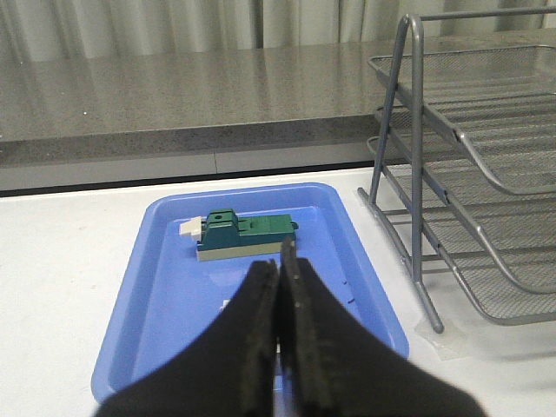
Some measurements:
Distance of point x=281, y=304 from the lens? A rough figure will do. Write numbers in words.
eleven centimetres
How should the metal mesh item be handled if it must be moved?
It should be held firmly by its sturdy frame and kept level so that it does not tip.
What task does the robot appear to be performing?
The gripper appears to be positioned over the blue tray, possibly to pick up or place an item there.
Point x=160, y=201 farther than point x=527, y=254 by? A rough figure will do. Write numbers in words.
twelve centimetres
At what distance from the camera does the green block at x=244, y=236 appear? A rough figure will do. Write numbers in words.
fifty-one centimetres
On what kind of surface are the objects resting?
They are resting on a flat white surface.
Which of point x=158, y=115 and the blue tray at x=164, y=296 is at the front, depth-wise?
the blue tray at x=164, y=296
